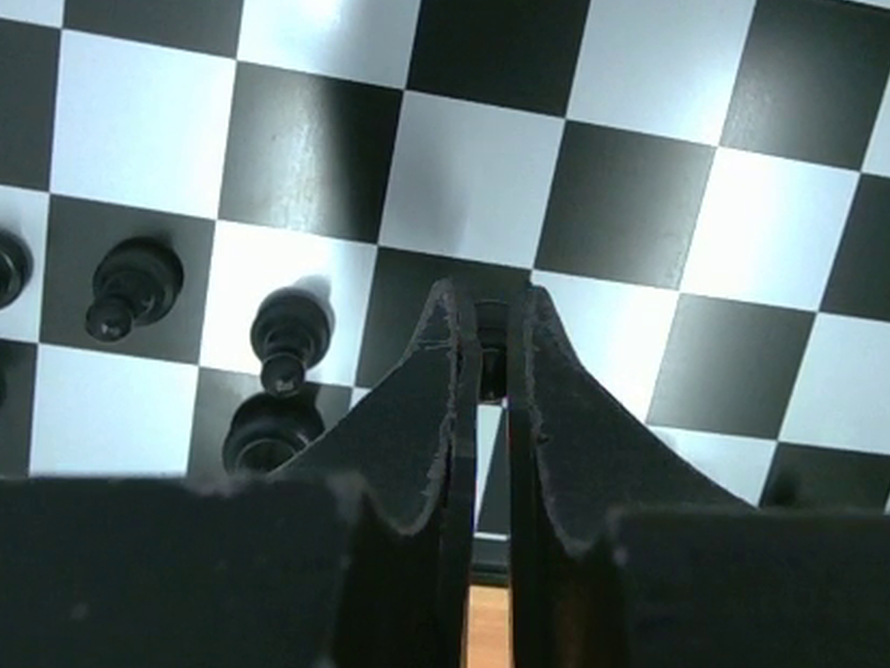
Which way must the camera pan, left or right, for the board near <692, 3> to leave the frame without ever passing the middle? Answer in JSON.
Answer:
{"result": "left"}
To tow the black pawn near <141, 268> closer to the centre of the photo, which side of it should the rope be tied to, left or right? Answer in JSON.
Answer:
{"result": "right"}
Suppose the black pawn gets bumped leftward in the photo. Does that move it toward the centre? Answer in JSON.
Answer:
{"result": "no"}
